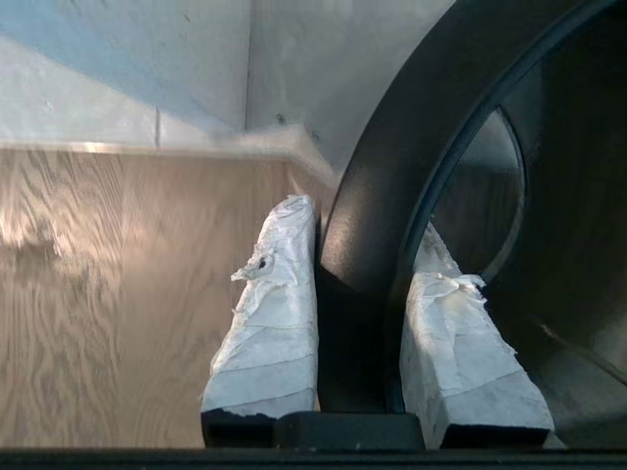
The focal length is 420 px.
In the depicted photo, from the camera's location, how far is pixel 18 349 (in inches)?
19.94

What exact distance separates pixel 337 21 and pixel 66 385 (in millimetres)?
523

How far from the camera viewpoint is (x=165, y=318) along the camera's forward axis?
1.580 feet

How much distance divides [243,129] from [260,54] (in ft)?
0.273

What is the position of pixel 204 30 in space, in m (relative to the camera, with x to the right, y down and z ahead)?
(-0.090, -0.169, 0.347)

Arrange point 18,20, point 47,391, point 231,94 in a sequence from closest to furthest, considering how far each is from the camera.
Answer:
point 18,20 → point 231,94 → point 47,391

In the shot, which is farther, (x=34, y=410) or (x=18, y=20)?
(x=34, y=410)

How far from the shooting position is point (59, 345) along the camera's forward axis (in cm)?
49.9

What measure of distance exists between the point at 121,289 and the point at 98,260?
0.145 ft

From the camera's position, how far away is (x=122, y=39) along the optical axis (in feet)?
0.796

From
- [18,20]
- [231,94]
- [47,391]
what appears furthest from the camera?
[47,391]

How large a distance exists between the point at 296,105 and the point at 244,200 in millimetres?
117

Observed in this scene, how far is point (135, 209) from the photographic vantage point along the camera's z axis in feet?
1.575

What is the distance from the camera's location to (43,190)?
0.493 metres

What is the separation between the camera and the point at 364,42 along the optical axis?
445 mm

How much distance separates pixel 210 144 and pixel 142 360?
0.857 ft

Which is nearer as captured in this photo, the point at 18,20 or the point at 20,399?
the point at 18,20

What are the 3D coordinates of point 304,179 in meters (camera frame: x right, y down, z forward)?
(-0.010, -0.059, 0.456)

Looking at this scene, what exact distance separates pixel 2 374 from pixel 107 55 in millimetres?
466

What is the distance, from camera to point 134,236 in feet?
1.579

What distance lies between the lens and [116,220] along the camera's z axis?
48.3 cm

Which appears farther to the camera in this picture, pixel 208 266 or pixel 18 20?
pixel 208 266

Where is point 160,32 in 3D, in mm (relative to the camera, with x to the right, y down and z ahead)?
(-103, -136, 283)
